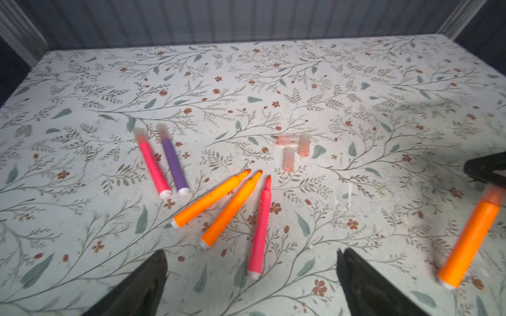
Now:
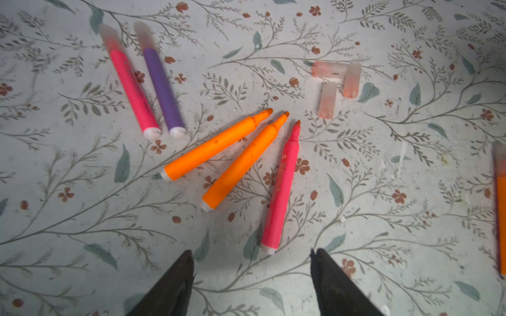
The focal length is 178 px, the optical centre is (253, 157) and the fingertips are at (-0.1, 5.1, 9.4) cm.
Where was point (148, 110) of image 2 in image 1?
[163, 178]
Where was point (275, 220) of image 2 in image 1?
[257, 250]
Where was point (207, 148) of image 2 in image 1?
[205, 200]
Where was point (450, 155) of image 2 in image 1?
[385, 189]
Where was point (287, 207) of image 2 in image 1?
[267, 240]
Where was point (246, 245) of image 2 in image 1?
[236, 275]
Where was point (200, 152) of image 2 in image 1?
[199, 204]
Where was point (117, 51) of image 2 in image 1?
[143, 142]
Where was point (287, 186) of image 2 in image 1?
[265, 223]
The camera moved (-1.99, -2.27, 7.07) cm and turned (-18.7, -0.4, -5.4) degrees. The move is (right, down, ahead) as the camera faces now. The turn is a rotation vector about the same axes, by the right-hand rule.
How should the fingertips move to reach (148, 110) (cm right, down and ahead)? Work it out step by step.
In image 1: (163, 178)
Lens distortion: small
With the camera's turn undone = (163, 178) rotated by (18.7, 0.4, 5.4) degrees = (164, 111)
Shift in x = 164 − 148 = 16 px
Pixels from centre = 164 − 253 = -89 px
Depth = (focal length × move right − pixels from centre × move ahead) ÷ shift = (178 × (-1.99) − (-89) × 7.07) ÷ 16 = (-354.22 − (-629.23)) ÷ 16 = 275.01 ÷ 16 = 17.2 cm
Right of the camera ≈ -10.2 cm
Down from the camera ≈ -4.3 cm
Offset = (right, down, depth) − fingertips = (-10.2, -4.3, 17.2) − (-0.1, 5.1, 9.4) = (-10.1, -9.4, 7.8) cm
Between the fingers? no
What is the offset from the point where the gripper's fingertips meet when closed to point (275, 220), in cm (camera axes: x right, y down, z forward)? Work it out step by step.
In image 1: (257, 250)
Lens distortion: small, but non-square pixels can throw off triangulation
Estimated depth ≈ 15.6 cm
Right of the camera ≈ 1.9 cm
Down from the camera ≈ 5.1 cm
Offset = (right, down, depth) − fingertips = (1.9, 5.1, 15.6) − (-0.1, 5.1, 9.4) = (2.0, 0.0, 6.2) cm
Between the fingers? no
